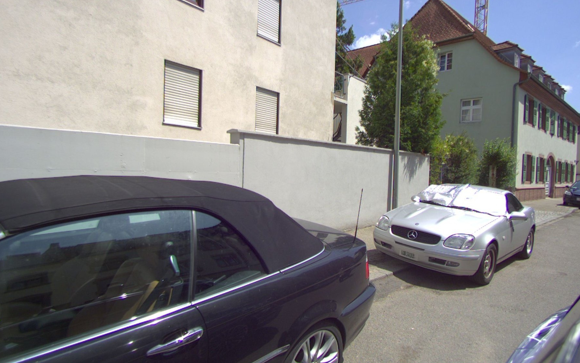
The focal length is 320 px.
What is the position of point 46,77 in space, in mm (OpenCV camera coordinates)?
(-4054, -1664, 5199)

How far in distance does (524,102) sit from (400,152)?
14.9m

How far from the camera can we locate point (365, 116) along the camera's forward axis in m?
11.0

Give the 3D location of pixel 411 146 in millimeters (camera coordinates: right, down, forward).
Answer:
(3746, -1040, 10069)

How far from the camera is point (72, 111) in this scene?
217 inches

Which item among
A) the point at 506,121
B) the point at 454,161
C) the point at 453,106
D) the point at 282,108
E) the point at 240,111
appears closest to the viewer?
the point at 240,111

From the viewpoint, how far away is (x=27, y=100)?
503 cm

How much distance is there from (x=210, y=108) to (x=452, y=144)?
9.82 m

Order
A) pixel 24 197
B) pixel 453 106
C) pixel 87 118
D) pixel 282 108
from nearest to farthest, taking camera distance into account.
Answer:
pixel 24 197 < pixel 87 118 < pixel 282 108 < pixel 453 106

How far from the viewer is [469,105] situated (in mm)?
20226

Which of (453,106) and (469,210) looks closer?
(469,210)

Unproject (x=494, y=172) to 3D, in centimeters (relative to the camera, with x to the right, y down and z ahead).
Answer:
(992, -42, 1600)

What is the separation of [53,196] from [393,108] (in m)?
9.90

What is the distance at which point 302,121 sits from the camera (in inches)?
406

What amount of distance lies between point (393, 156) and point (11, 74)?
8347 millimetres

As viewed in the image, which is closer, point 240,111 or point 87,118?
point 87,118

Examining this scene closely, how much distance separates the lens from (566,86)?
97.5 feet

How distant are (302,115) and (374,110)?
7.92ft

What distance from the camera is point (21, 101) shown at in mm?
4964

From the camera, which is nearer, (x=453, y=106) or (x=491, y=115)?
(x=491, y=115)

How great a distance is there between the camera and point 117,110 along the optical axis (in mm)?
6082

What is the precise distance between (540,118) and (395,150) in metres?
18.4

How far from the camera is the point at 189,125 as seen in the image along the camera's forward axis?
7229mm
